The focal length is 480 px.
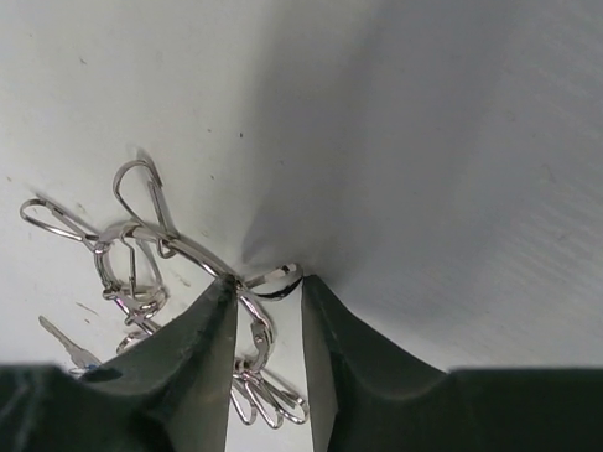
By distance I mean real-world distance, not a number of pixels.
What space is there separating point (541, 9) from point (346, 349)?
65 mm

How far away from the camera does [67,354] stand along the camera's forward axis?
1.059 feet

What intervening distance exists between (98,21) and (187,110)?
3.0 centimetres

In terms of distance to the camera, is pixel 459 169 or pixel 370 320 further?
pixel 370 320

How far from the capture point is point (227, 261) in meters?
0.161

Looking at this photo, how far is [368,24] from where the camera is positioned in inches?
3.55

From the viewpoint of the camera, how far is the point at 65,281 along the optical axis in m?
0.238

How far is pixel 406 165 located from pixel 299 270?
54mm

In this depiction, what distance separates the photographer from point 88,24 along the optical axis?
0.119 metres

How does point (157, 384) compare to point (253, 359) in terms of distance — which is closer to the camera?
point (157, 384)

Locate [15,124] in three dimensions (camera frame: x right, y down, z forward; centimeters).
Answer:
(-10.0, -3.6, 16.3)

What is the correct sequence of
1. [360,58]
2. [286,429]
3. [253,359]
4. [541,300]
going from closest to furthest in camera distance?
[360,58] < [541,300] < [253,359] < [286,429]

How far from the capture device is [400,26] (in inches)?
3.47

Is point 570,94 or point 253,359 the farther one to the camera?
point 253,359

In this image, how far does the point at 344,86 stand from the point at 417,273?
0.053 m

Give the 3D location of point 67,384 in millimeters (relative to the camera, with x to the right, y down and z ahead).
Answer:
(-17, 12, 35)

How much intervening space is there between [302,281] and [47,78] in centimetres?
9.8

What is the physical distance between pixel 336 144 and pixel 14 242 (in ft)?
0.650

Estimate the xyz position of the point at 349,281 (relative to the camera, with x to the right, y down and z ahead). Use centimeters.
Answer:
(1.4, 1.6, 14.0)

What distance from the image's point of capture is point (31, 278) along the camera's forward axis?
257 millimetres

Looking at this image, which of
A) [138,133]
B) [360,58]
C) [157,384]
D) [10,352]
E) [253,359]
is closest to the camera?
[157,384]

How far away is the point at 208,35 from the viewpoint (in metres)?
0.106

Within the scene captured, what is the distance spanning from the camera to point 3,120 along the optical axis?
0.543 ft
